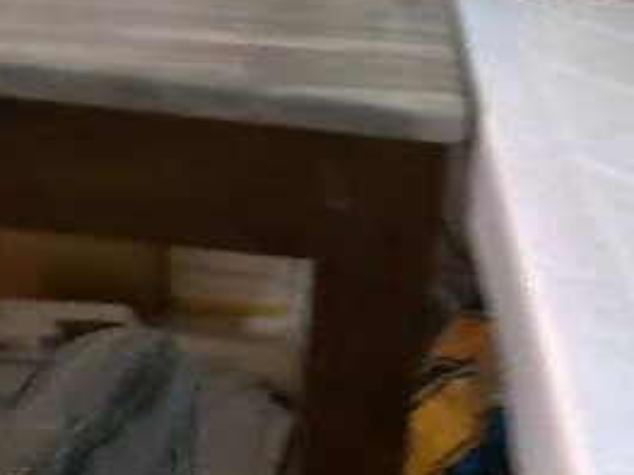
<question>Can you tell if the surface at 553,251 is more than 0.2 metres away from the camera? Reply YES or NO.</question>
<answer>YES</answer>
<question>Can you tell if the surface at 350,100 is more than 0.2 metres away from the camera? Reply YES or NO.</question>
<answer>YES</answer>
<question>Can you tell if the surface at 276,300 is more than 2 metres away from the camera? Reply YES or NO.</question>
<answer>NO</answer>
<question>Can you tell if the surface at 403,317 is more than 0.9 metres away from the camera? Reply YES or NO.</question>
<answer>NO</answer>
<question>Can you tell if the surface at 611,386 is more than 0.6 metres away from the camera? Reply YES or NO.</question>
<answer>NO</answer>
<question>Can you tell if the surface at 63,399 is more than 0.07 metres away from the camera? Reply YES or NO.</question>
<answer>YES</answer>
